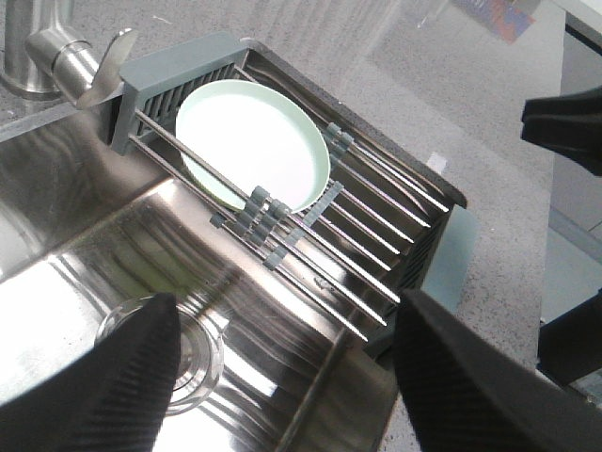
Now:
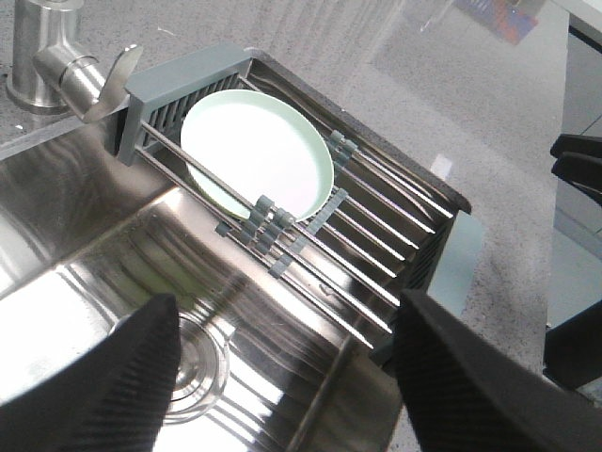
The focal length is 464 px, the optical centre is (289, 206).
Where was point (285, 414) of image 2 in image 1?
[278, 407]
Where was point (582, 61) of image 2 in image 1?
[579, 60]
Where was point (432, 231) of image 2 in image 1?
[427, 225]
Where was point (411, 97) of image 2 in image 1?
[408, 91]
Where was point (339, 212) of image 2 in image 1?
[334, 205]
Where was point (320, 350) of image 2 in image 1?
[313, 344]
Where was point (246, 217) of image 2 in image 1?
[241, 208]
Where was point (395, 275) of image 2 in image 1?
[390, 268]
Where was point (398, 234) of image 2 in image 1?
[393, 228]
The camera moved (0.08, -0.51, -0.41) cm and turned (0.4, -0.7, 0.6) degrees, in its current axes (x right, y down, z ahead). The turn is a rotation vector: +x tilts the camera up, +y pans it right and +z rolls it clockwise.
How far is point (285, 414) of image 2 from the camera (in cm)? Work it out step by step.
In image 1: (278, 407)
Lens distortion: small
With the camera's turn undone = (278, 407) rotated by (-0.4, 0.7, -0.6) degrees = (286, 411)
Shift in y = 411 - 414 = -3 px, too small to triangulate
Depth ~ 51.7 cm
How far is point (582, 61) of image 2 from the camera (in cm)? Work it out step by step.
In image 1: (579, 60)
Lens distortion: small
With the camera's turn undone = (579, 60) rotated by (-0.4, 0.7, -0.6) degrees = (585, 59)
Shift in x = 585 - 582 = 3 px, too small to triangulate
Depth ~ 187.6 cm
